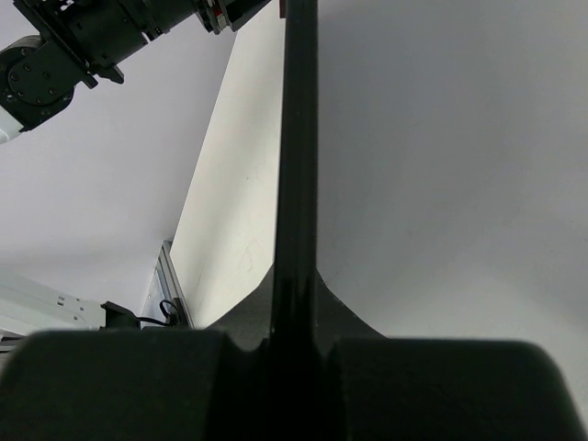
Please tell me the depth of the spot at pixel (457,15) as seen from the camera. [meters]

0.258 meters

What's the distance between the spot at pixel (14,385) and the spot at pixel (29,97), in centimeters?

37.5 centimeters

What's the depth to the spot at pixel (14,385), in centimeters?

3.1 centimeters

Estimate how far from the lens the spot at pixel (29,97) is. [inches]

12.4 inches

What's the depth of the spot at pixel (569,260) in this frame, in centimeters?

17.5 centimeters

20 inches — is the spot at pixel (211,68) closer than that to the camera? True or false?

false

